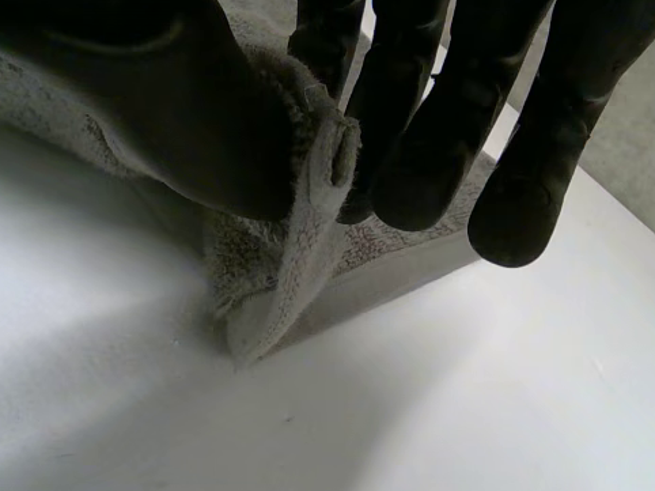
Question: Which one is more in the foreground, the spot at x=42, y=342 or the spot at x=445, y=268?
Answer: the spot at x=42, y=342

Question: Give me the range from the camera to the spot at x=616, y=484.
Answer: approx. 8.8 inches

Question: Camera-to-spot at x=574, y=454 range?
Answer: approx. 8.8 inches

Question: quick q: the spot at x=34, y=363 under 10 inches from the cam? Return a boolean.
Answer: true

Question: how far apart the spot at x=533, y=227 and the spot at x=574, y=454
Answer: approx. 6.3 inches

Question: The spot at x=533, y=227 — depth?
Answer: approx. 4.3 inches

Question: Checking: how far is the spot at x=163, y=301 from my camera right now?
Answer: approx. 6.7 inches

